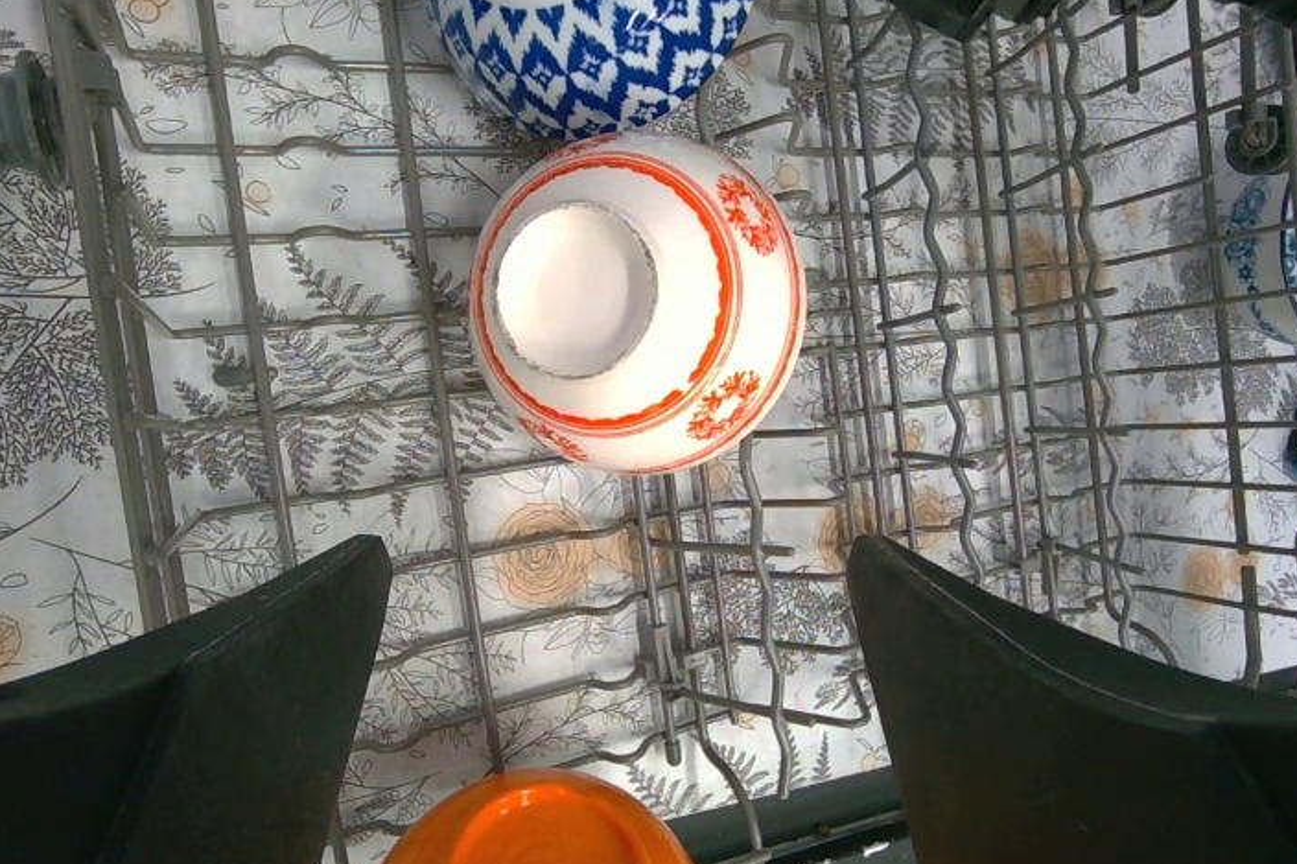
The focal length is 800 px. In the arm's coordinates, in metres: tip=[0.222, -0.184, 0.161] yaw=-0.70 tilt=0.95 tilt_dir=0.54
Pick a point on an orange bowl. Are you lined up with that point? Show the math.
Orange bowl: at (535, 820)
Spot straight below the gripper: (456, 497)
Offset right in the image ≈ 0.008 m
Offset up in the image ≈ -0.087 m
Image right, in the arm's axes = (cos(yaw), sin(yaw)) = (cos(-0.70), sin(-0.70)) = (0.765, -0.644)
Image up, in the arm's axes = (-sin(yaw), cos(yaw)) = (0.644, 0.765)
Move = offset right * image right + offset up * image up = 0.008 * (0.765, -0.644) + (-0.087) * (0.644, 0.765) = (-0.050, -0.072) m
Goal = tip + move = (0.222, -0.184) + (-0.050, -0.072) = (0.172, -0.256) m
Length of the move = sqrt((-0.050)^2 + (-0.072)^2) = 0.088 m
Lined up (within 0.02 m)? 0.088 >= 0.02, so no
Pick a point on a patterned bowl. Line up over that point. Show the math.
Patterned bowl: at (638, 273)
Spot straight below the gripper: (456, 497)
Offset right in the image ≈ 0.028 m
Offset up in the image ≈ 0.064 m
Image right, in the arm's axes = (cos(yaw), sin(yaw)) = (cos(-0.70), sin(-0.70)) = (0.765, -0.644)
Image up, in the arm's axes = (-sin(yaw), cos(yaw)) = (0.644, 0.765)
Move = offset right * image right + offset up * image up = 0.028 * (0.765, -0.644) + 0.064 * (0.644, 0.765) = (0.063, 0.031) m
Goal = tip + move = (0.222, -0.184) + (0.063, 0.031) = (0.285, -0.153) m
Length of the move = sqrt(0.063^2 + 0.031^2) = 0.070 m
Lined up before the move (within 0.02 m)? 0.070 >= 0.02, so no
